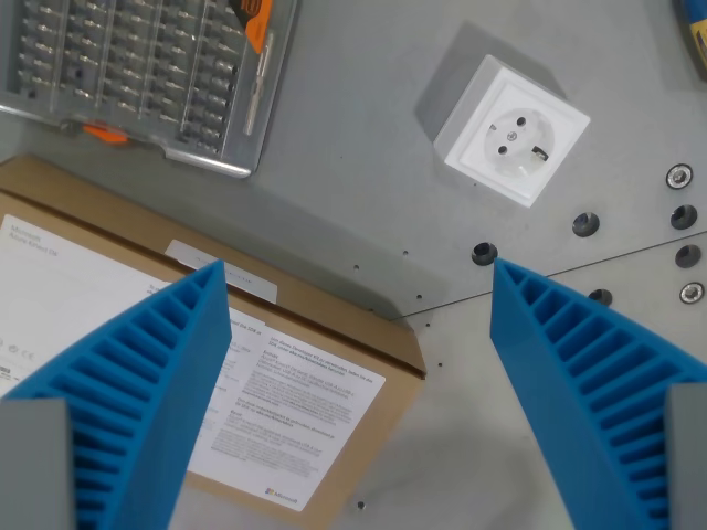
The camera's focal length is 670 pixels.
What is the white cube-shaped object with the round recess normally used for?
It is used for plugging in electrical devices to get power.
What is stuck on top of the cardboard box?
A white printed label
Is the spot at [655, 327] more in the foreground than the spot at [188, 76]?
No
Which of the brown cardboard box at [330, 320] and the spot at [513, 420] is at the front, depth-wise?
brown cardboard box at [330, 320]
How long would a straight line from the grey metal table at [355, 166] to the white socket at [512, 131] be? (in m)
0.103
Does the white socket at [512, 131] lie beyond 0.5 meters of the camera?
No
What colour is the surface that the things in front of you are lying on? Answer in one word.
Grey
